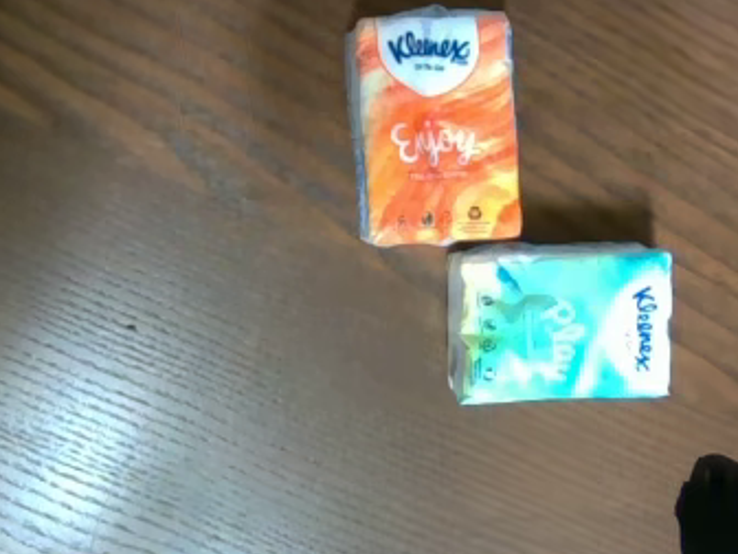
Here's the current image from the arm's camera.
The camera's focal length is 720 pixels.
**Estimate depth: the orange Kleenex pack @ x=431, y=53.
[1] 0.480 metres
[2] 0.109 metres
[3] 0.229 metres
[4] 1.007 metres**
[3] 0.229 metres

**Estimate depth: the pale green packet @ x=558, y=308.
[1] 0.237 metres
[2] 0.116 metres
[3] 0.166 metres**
[1] 0.237 metres

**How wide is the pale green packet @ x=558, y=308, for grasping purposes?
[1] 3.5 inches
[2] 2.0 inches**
[2] 2.0 inches

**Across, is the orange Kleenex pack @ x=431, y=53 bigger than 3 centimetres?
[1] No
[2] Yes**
[2] Yes

